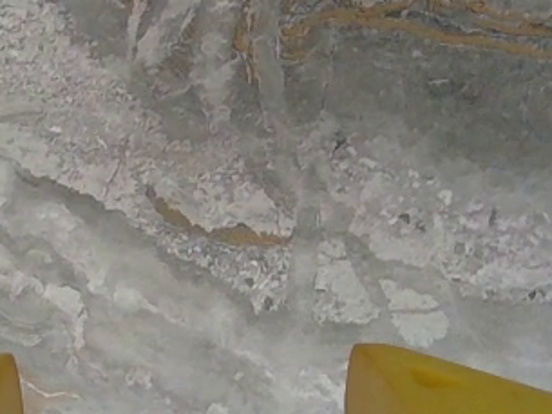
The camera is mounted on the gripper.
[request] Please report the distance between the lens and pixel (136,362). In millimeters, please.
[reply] 188 millimeters.
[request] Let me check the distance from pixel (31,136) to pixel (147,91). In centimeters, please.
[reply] 3.8 centimeters.
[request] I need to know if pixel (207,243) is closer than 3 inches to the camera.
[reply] Nope.
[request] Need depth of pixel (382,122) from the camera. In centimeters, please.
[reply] 16.9 centimeters.
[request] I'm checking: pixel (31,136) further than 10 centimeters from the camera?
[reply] Yep.
